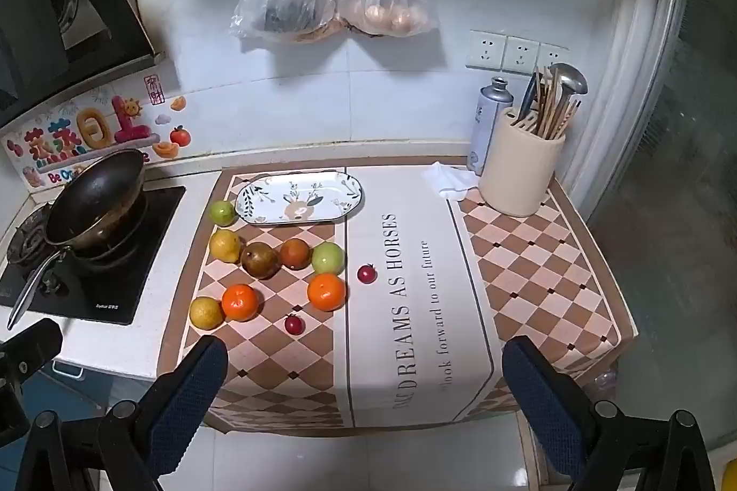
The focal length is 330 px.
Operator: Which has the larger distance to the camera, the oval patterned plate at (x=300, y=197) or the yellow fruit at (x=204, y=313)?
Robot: The oval patterned plate.
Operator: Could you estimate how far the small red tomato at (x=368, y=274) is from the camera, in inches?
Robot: Around 22 inches.
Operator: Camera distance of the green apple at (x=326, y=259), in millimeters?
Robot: Around 564 millimeters.
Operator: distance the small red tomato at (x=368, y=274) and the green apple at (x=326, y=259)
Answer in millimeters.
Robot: Around 76 millimeters.
